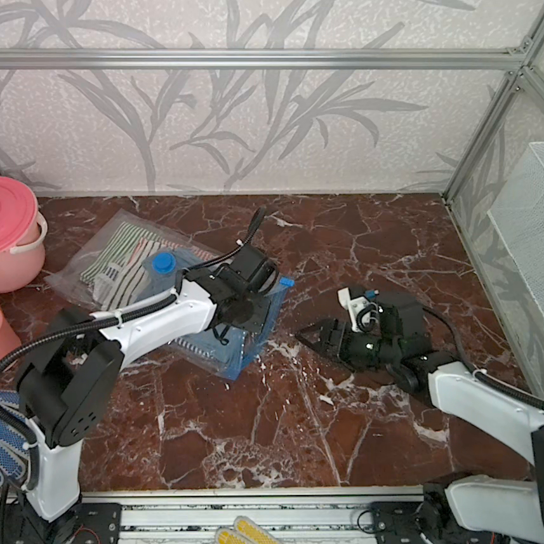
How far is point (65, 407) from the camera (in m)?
0.489
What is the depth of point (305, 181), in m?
1.249
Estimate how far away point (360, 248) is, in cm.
111.9
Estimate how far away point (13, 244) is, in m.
0.905
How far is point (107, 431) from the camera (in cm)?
85.3
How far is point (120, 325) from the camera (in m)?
0.529
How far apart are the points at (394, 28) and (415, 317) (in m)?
0.594
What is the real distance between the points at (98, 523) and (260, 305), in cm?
43.8
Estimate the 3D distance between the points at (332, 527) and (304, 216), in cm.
68.0
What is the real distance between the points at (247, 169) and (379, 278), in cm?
42.3
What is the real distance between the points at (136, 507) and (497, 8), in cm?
113.3
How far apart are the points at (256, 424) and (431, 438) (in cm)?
31.7
